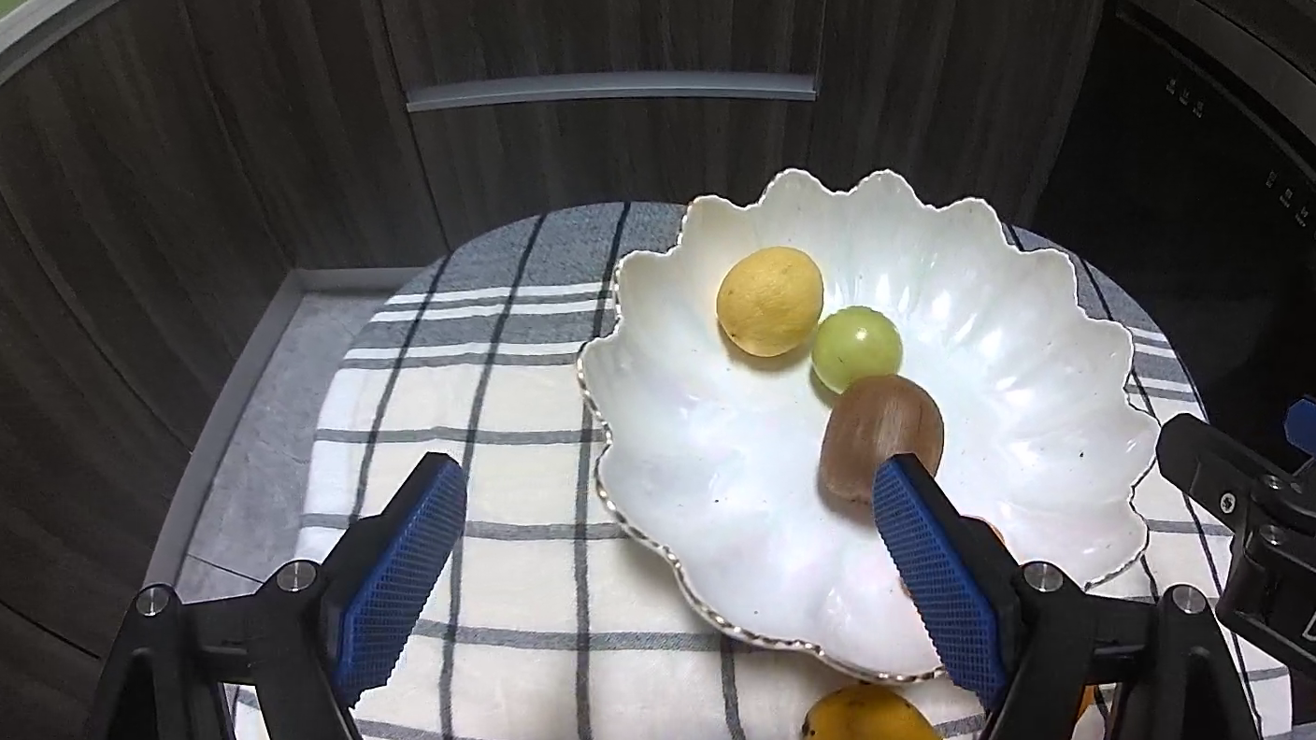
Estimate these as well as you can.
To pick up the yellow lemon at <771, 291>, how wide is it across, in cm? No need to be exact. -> The true width of the yellow lemon at <771, 291> is 6 centimetres.
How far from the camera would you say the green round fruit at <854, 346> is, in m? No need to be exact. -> The range from the camera to the green round fruit at <854, 346> is 0.28 metres.
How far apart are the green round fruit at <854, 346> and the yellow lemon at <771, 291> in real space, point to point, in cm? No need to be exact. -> In the real scene, the green round fruit at <854, 346> and the yellow lemon at <771, 291> are separated by 5 centimetres, point to point.
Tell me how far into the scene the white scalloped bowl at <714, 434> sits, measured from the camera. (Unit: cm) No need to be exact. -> The camera is separated from the white scalloped bowl at <714, 434> by 28 centimetres.
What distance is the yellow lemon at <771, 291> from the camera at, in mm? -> The depth of the yellow lemon at <771, 291> is 285 millimetres.
